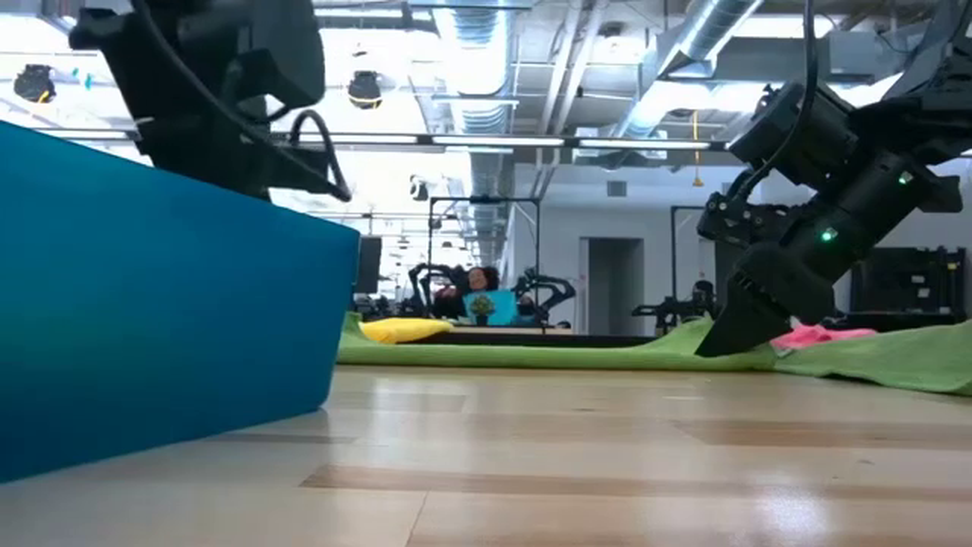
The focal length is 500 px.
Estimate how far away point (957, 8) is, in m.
0.38
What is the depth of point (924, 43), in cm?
40.0
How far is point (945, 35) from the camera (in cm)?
37.7
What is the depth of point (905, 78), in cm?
39.7
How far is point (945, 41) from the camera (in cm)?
37.4
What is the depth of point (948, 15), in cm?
38.4
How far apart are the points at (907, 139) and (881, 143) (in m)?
0.02
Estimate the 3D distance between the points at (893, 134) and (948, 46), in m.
0.07
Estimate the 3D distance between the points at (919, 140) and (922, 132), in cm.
0.7
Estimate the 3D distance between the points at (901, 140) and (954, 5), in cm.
11.9
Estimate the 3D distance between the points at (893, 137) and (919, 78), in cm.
4.8
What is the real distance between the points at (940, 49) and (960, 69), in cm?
3.4
